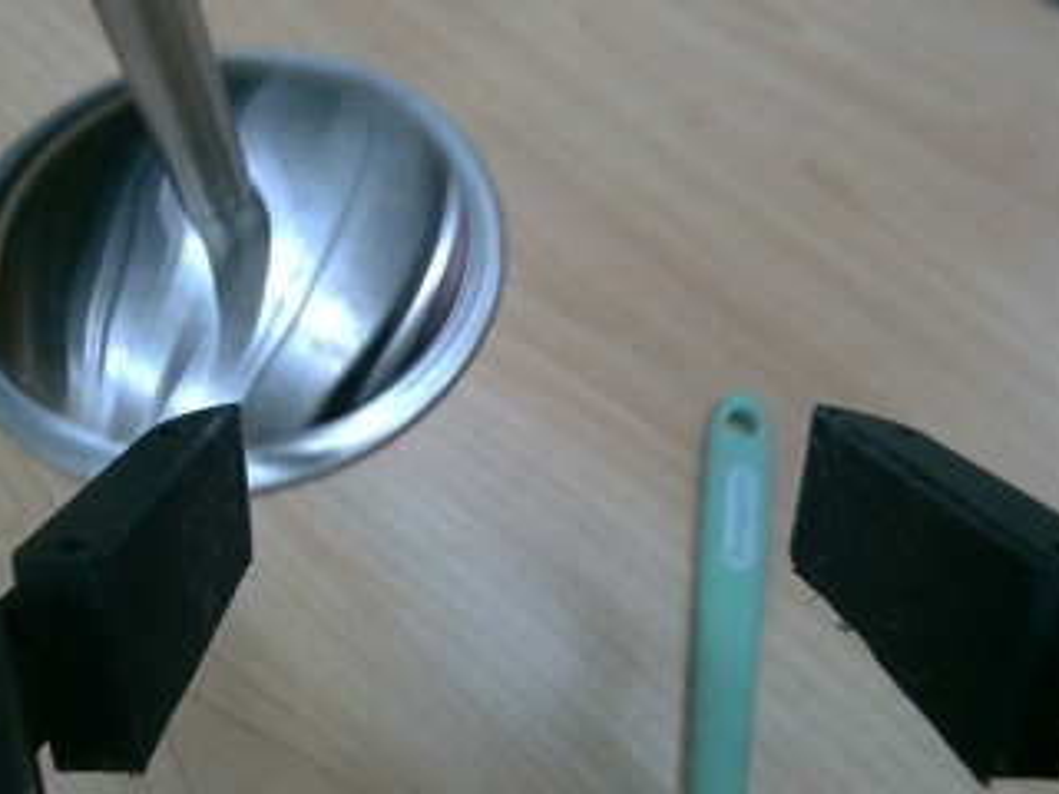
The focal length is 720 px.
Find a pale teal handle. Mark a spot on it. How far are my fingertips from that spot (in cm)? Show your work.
Where the fingertips would meet: at (515, 438), depth ≈ 11.2 cm
Pale teal handle: at (736, 537), depth ≈ 16.4 cm
Forward = object depth - fingertip depth = 16.4 - 11.2 = 5.2 cm
Right of the fingertips ≈ 5.5 cm
Down from the fingertips ≈ 2.6 cm
Distance = sqrt(forward^2 + right^2 + down^2) = sqrt(5.2^2 + 5.5^2 + 2.6^2) = 8.0 cm
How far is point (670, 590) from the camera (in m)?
0.160
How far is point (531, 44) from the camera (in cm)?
23.7
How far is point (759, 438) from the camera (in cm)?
17.5
